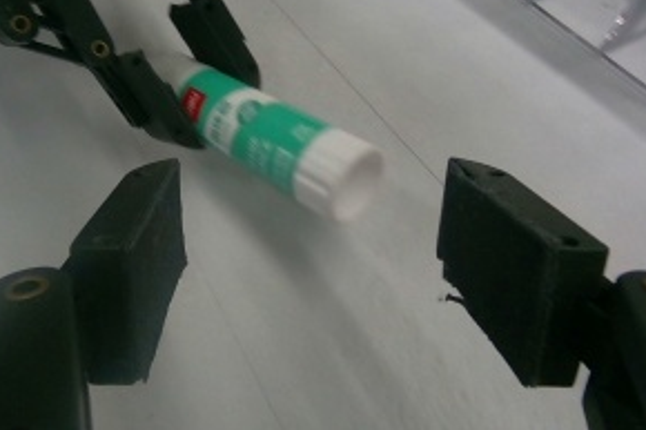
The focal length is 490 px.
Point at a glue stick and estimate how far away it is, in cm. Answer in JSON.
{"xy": [324, 165], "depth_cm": 13.5}
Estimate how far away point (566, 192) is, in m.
0.175
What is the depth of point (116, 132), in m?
0.207
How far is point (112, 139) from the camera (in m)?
0.205
